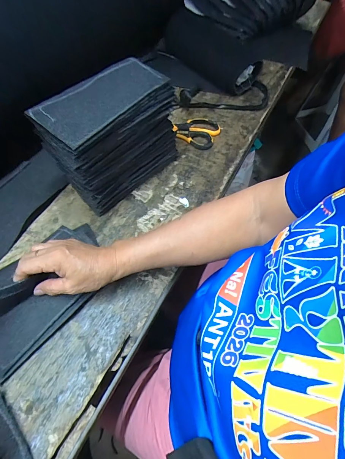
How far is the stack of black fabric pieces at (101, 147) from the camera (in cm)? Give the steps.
Opposite edges: (48, 152), (171, 84)
Physical span: about 23.7 cm
Apparent span = sqrt((171 - 48)^2 + (152 - 84)^2) = 141 px
Focal length: about 270 px
Depth = focal length * physical span / apparent span = 270 * 23.7 / 141 = 45.4 cm
